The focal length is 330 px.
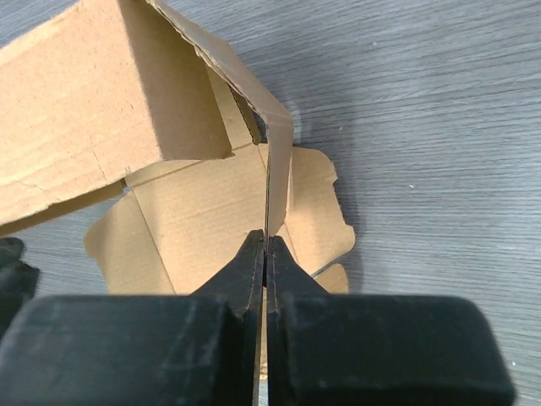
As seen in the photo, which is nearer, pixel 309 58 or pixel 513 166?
pixel 513 166

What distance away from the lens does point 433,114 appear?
175 millimetres

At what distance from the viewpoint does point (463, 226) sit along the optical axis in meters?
0.178

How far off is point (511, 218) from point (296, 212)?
0.116 metres

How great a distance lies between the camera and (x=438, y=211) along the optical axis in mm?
183

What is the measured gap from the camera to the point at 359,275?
210mm

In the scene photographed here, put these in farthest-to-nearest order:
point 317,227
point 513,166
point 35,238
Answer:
point 35,238 > point 317,227 > point 513,166

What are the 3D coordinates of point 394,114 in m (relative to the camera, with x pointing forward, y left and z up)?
(0.184, -0.068, 0.049)

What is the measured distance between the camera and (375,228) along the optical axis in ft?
0.656

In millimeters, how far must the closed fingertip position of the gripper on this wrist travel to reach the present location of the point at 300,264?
76

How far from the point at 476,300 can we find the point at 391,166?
0.088 m

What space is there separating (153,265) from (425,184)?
202 millimetres

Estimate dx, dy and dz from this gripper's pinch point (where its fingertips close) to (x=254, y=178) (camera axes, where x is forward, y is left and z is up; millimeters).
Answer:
(68, 9, 34)

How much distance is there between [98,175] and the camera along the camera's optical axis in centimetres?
12.1

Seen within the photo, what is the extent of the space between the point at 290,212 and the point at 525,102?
135 millimetres

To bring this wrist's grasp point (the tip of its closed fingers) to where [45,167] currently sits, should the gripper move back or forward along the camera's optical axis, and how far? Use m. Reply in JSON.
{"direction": "back", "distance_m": 0.022}

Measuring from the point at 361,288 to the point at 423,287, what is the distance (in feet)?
0.122

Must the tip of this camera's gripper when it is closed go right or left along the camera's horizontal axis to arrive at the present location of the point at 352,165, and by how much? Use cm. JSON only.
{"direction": "right", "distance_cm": 5.2}

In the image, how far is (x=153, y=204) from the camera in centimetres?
24.3

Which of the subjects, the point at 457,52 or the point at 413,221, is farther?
the point at 413,221

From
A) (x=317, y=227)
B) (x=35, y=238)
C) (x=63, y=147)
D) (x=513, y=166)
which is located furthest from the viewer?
(x=35, y=238)

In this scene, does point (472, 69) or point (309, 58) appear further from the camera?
point (309, 58)

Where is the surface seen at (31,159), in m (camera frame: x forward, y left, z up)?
(0.128, 0.094, 0.017)

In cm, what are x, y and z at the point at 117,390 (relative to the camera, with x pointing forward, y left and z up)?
(2.9, 1.4, -1.7)

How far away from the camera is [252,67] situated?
0.715 feet

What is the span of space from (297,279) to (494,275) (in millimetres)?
140

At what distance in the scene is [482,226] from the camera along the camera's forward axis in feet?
0.571
